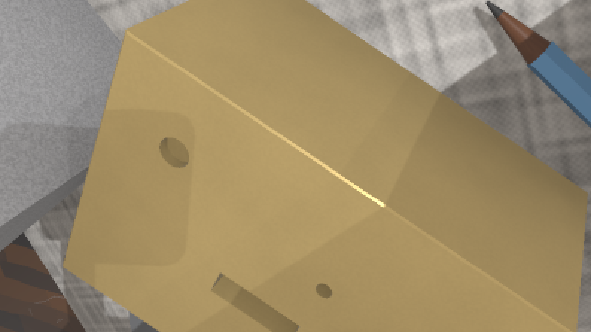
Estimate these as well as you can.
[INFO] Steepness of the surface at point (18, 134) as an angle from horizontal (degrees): 90°
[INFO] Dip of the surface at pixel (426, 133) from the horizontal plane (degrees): 90°
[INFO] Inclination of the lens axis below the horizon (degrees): 52°
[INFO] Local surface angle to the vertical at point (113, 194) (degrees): 90°
